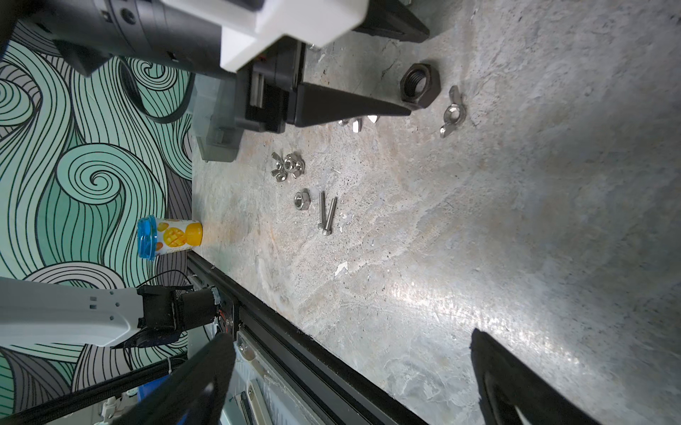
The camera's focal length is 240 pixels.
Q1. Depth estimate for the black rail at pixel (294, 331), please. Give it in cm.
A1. 29.2 cm

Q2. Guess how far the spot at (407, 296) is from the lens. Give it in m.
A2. 0.180 m

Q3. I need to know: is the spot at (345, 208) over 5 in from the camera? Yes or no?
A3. yes

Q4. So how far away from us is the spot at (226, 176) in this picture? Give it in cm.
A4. 46.6 cm

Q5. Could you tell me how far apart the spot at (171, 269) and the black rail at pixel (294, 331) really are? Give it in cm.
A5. 61.1 cm

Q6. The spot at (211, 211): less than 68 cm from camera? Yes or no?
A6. yes

